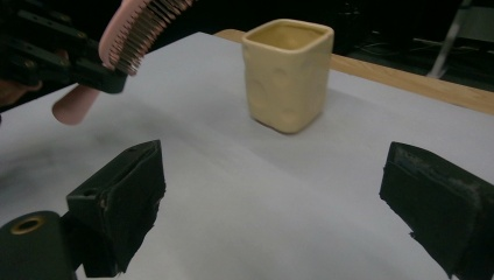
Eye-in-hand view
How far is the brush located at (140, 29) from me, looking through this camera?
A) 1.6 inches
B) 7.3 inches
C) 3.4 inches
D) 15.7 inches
B) 7.3 inches
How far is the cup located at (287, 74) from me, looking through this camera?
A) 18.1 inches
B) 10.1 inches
B) 10.1 inches
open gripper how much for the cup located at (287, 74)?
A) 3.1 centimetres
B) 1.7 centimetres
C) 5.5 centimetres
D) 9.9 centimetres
D) 9.9 centimetres
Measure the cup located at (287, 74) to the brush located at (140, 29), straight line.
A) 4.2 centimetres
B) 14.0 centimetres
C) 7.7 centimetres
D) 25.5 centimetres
B) 14.0 centimetres
